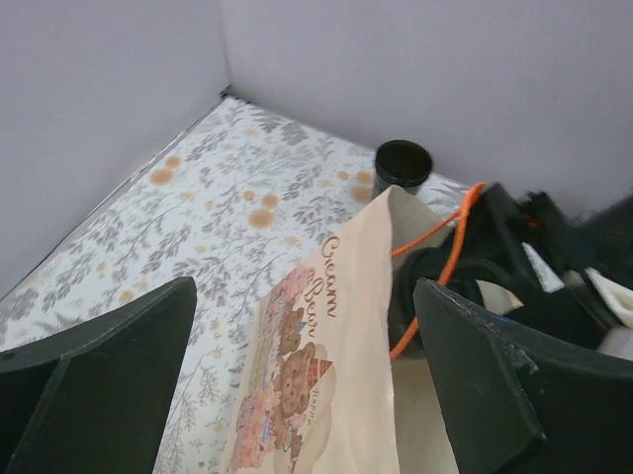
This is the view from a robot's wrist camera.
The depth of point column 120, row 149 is 655mm.
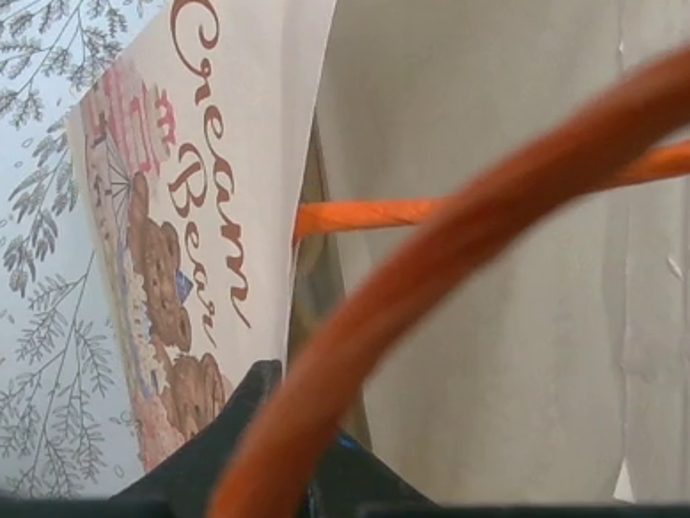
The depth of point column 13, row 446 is 367mm.
